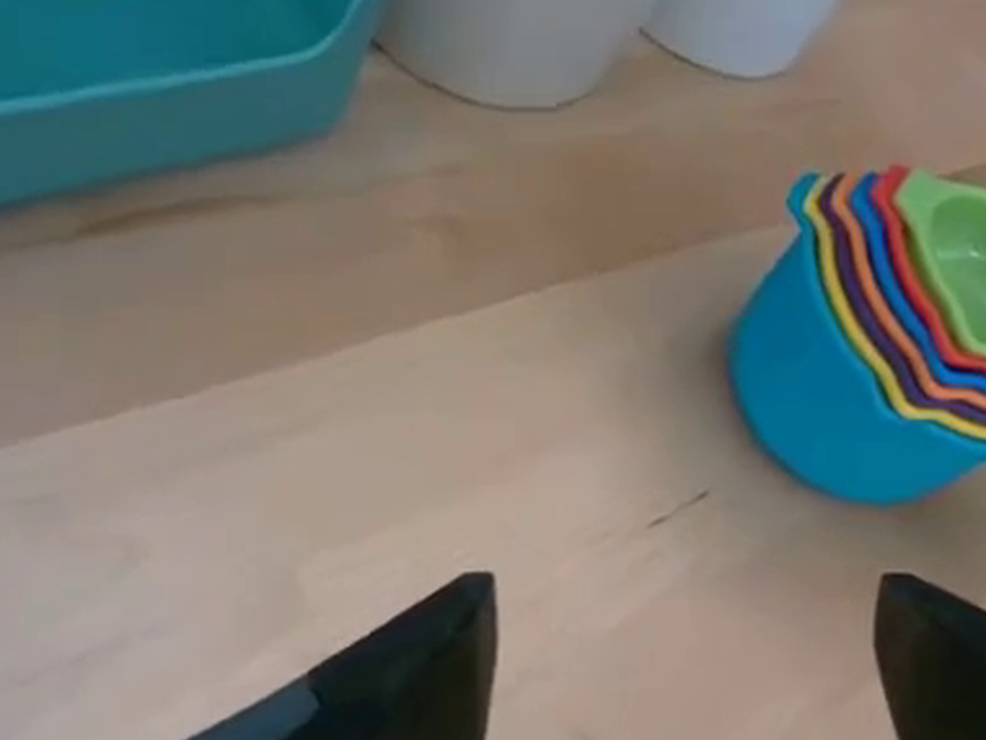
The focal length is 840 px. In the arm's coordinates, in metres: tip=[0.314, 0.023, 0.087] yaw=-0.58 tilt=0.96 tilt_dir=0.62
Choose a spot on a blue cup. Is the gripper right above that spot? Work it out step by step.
Blue cup: pixel (832, 373)
Spot straight below the gripper: (464, 734)
Gap right in the picture ≈ 0.073 m
Gap up in the picture ≈ 0.086 m
Picture right, in the arm's axes = (cos(yaw), sin(yaw)) = (cos(-0.58), sin(-0.58)) = (0.836, -0.548)
Picture up, in the arm's axes = (-sin(yaw), cos(yaw)) = (0.548, 0.836)
Move = gap right × picture right + gap up × picture up = 0.073 × (0.836, -0.548) + 0.086 × (0.548, 0.836) = (0.108, 0.032) m
Target = tip + move = (0.314, 0.023) + (0.108, 0.032) = (0.422, 0.055) m
Length of the move = √(0.108² + 0.032²) = 0.113 m
Lined up (within 0.02 m)? 0.113 ≥ 0.02, so no
